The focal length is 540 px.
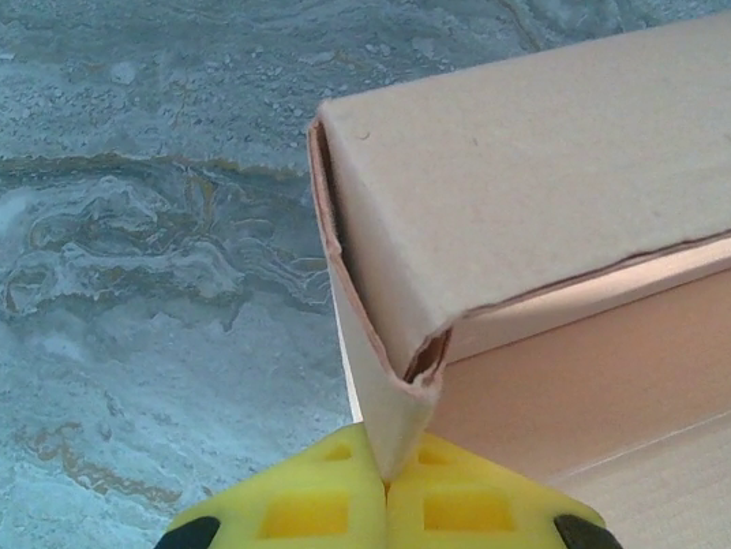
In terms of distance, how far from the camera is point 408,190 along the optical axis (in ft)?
0.205

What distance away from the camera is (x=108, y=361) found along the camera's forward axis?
21.6 centimetres

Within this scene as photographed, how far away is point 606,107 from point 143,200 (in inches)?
7.60

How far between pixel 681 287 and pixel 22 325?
9.67 inches

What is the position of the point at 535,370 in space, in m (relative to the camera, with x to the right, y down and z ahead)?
(0.049, 0.028, 0.154)

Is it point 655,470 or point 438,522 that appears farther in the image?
point 655,470

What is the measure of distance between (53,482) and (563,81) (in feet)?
0.767

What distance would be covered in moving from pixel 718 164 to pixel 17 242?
245 millimetres

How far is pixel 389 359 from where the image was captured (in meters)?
0.068

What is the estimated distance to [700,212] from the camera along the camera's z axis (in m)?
0.063

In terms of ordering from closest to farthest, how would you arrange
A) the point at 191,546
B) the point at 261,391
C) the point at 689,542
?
the point at 191,546 → the point at 689,542 → the point at 261,391

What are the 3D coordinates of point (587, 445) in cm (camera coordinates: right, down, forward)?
(6.1, 4.7, 14.7)

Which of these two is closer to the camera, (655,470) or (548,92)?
(548,92)

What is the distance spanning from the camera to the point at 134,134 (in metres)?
0.221

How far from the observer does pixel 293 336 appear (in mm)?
211

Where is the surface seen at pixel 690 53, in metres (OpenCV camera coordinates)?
(0.048, -0.033, 0.077)

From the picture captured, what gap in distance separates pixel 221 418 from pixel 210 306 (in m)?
0.044

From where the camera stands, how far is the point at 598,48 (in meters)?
0.077

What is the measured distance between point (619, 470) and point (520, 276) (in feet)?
0.379

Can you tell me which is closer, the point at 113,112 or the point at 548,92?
the point at 548,92

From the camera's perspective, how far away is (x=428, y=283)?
5.7cm

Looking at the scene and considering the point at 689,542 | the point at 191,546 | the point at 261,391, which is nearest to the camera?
the point at 191,546

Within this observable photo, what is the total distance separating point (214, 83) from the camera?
8.66 inches
